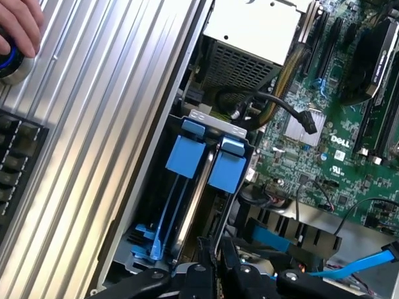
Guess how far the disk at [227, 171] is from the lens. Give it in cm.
Approximately 18.9 centimeters.
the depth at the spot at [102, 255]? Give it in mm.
Approximately 169 millimeters.
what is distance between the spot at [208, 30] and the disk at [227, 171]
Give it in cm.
Approximately 10.2 centimeters.
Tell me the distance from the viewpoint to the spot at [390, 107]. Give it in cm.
Approximately 34.4 centimeters.
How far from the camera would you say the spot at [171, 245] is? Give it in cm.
Approximately 20.2 centimeters.
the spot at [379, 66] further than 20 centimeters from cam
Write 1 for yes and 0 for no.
1
